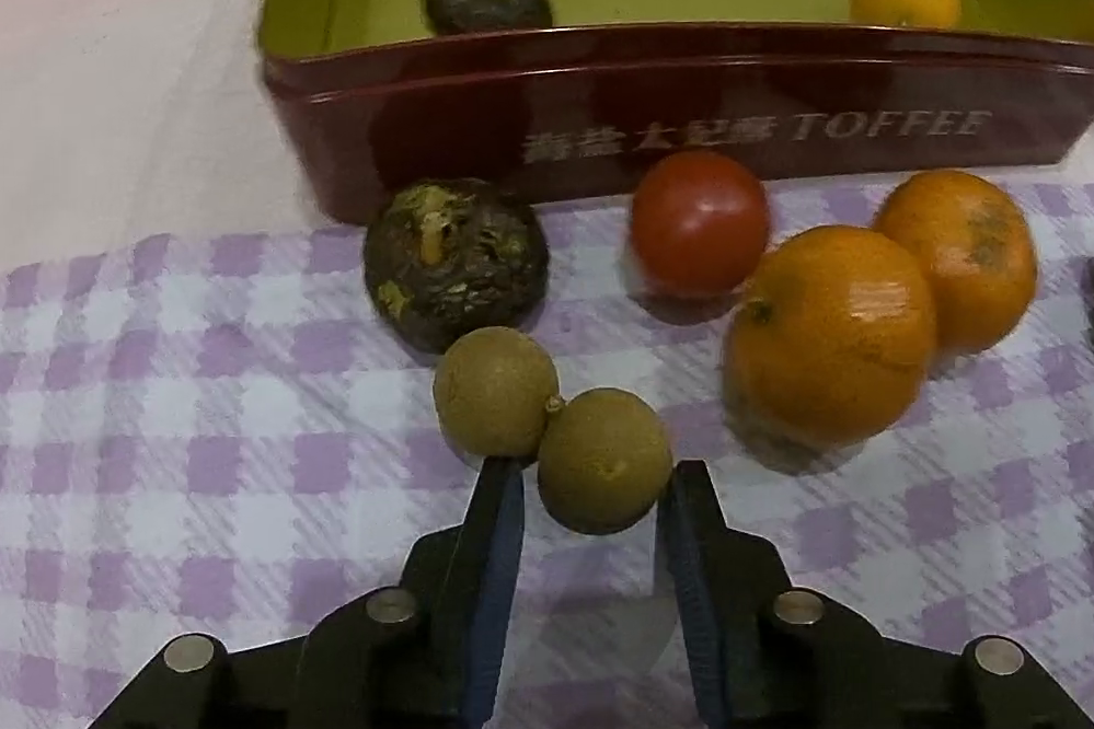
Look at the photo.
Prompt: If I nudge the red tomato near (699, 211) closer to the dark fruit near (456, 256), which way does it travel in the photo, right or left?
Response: left

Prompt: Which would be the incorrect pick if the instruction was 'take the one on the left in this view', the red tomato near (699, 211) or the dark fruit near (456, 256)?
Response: the red tomato

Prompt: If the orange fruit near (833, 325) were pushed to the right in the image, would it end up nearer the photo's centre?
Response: no

